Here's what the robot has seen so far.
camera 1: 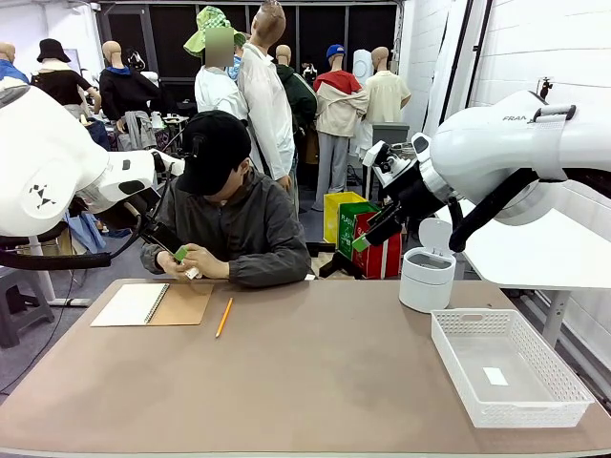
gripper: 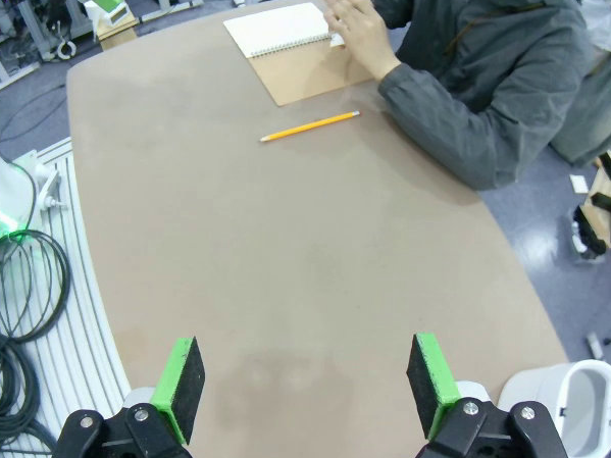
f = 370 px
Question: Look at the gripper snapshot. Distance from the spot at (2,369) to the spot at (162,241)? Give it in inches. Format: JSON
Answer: {"answer_in": 17.1}

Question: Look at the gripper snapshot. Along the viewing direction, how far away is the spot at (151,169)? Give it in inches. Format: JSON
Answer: {"answer_in": 21.1}

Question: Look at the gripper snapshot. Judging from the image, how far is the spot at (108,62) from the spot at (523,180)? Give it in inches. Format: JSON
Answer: {"answer_in": 74.8}

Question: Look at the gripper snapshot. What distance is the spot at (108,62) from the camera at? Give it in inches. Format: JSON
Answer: {"answer_in": 24.6}

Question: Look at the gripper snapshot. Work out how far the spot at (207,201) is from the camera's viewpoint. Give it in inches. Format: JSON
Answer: {"answer_in": 20.6}

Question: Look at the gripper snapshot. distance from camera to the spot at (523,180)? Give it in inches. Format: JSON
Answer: {"answer_in": 67.7}

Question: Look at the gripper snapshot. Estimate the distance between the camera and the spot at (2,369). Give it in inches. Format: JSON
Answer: {"answer_in": 19.1}

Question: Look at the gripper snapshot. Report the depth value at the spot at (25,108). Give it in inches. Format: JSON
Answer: {"answer_in": 62.0}

